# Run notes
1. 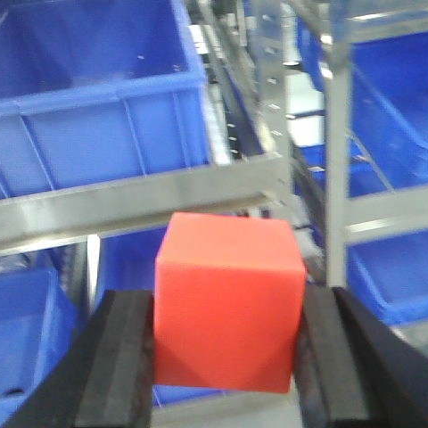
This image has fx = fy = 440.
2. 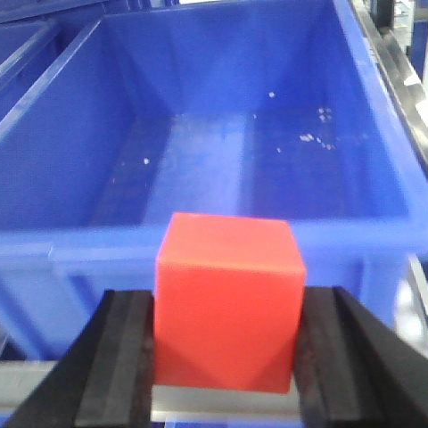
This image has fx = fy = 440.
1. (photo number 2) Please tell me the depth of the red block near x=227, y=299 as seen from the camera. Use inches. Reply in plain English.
Somewhere near 3.9 inches.
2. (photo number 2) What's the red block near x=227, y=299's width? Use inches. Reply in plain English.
Probably around 1.3 inches.
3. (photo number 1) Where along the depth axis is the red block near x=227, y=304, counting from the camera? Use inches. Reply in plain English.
It's roughly 4.0 inches from the lens.
